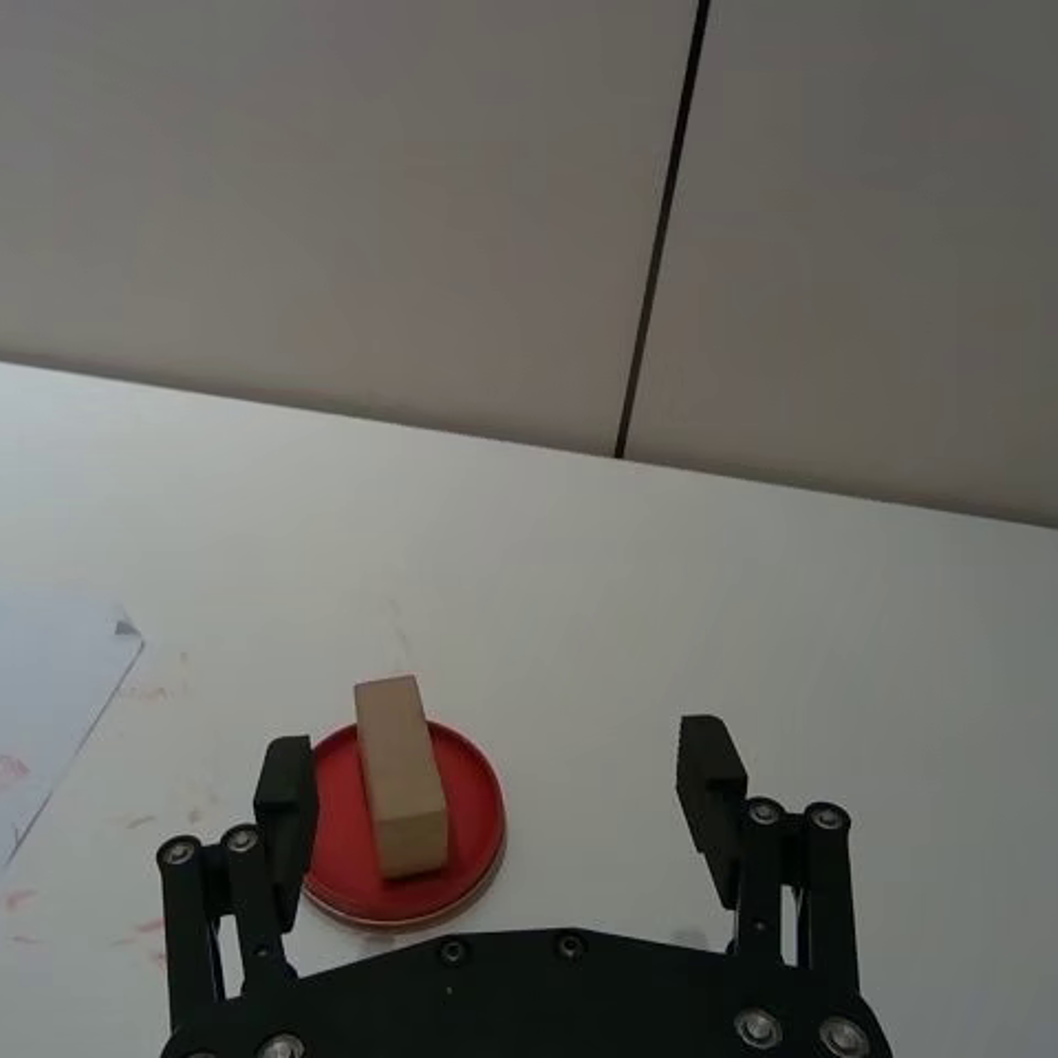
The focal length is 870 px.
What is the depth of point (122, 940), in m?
0.229
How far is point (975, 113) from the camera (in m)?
0.302
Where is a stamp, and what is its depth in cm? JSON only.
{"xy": [400, 772], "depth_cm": 22.8}
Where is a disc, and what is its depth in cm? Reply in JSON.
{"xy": [468, 807], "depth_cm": 26.1}
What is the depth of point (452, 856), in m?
0.246
